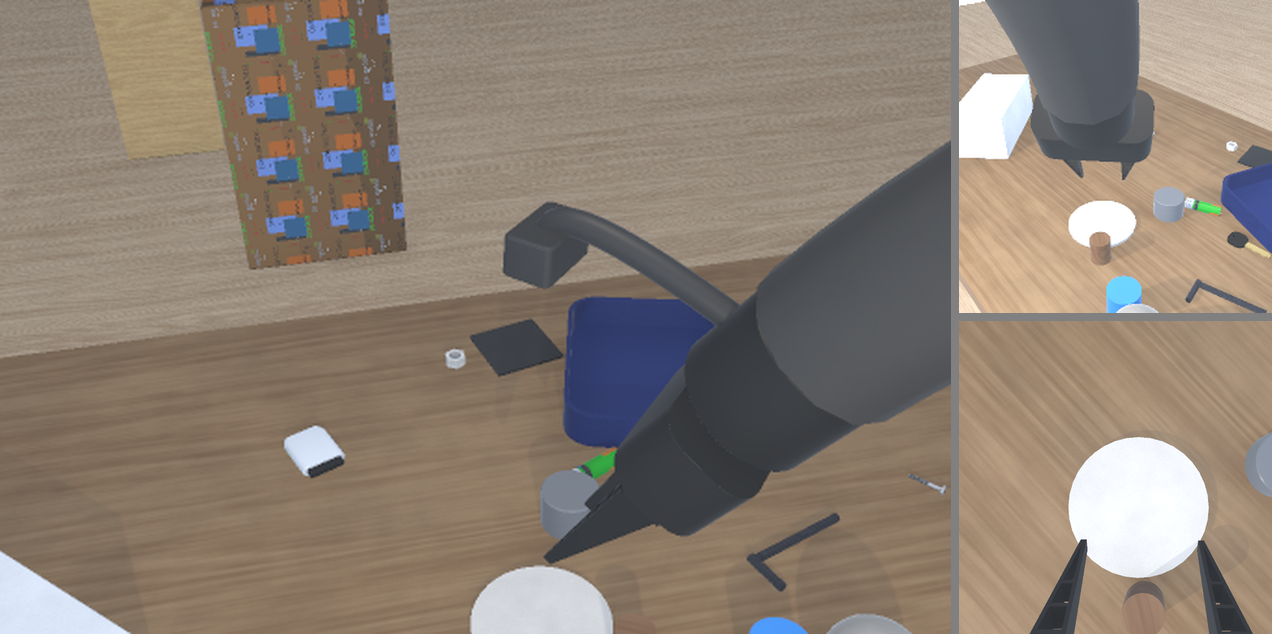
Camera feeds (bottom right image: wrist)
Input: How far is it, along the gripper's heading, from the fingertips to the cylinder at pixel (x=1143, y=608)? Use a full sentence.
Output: Projected onto the approach axis, the distance from the fingertips to the cylinder at pixel (x=1143, y=608) comes to 2.4 cm.
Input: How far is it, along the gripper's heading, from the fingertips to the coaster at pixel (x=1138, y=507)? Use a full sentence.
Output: Projected onto the approach axis, the distance from the fingertips to the coaster at pixel (x=1138, y=507) comes to 7.9 cm.
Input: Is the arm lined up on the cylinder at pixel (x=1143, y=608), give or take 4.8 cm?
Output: no
